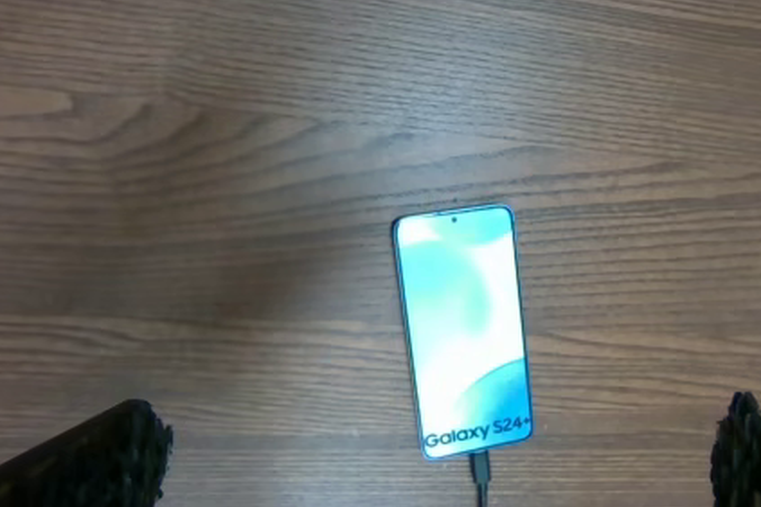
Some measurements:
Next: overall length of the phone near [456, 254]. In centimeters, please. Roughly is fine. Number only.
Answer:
16
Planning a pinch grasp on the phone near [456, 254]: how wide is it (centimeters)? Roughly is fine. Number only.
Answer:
7
